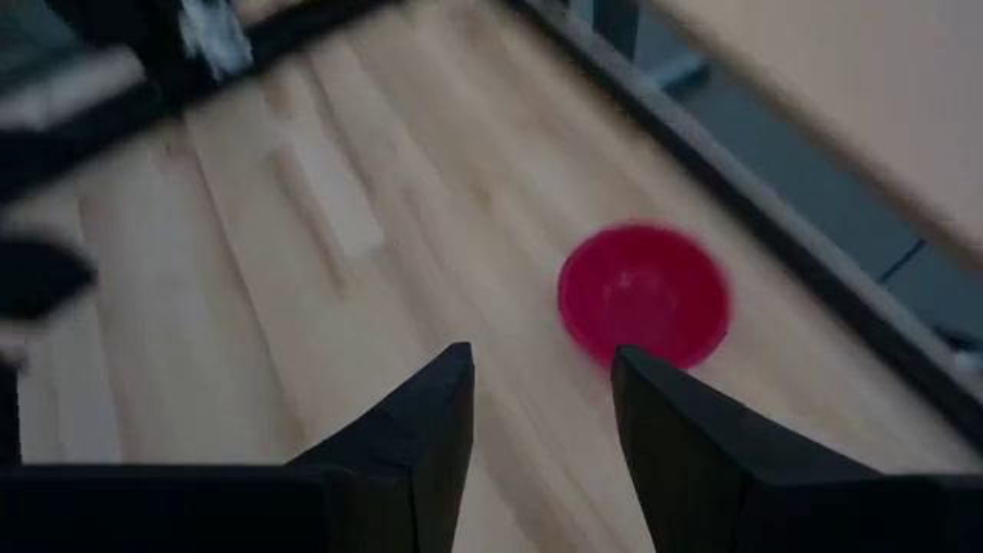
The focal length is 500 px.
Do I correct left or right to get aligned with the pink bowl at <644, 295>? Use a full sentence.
To bring the tool in line with the pink bowl at <644, 295>, nudge it right.
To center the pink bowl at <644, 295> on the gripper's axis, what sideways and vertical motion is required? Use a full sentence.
In the gripper frame, pointing the fingers straight at the pink bowl at <644, 295> calls for a shift of 0.10 m to the right and 0.09 m down.
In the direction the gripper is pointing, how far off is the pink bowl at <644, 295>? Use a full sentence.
Depth-wise, along the approach, the pink bowl at <644, 295> lies in front of the fingers by 0.25 m.
